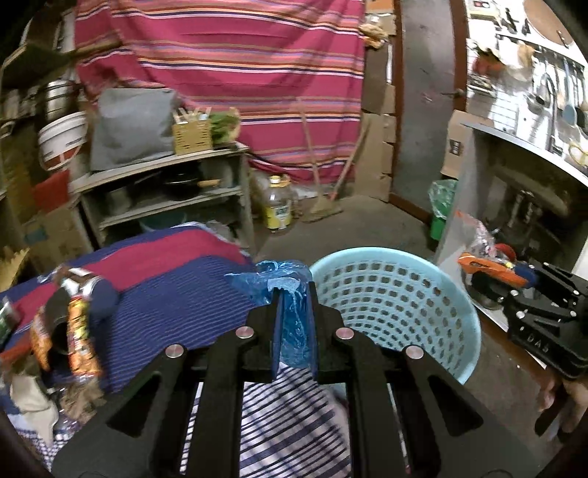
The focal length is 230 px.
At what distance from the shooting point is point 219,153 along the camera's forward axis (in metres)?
0.808

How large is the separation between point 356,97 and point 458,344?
1.654m

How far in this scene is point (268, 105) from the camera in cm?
120.4

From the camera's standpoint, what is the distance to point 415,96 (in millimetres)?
1186

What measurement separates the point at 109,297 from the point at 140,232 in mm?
874

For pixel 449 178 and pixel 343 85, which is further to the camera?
pixel 343 85

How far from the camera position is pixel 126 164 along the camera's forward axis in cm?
75.6

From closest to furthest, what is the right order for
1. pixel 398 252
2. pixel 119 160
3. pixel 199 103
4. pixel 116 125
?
pixel 398 252
pixel 116 125
pixel 119 160
pixel 199 103

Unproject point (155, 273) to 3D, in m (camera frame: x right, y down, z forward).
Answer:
(-0.209, 0.058, 0.294)

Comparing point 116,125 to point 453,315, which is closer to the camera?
point 453,315

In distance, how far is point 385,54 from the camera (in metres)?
1.198

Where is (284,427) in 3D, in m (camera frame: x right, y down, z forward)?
(-0.008, 0.158, 0.136)

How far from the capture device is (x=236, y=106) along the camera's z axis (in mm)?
1111

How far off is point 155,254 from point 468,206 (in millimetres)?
1096

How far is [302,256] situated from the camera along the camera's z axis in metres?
1.161

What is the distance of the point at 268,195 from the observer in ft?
4.096

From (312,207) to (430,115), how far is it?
1.045 meters
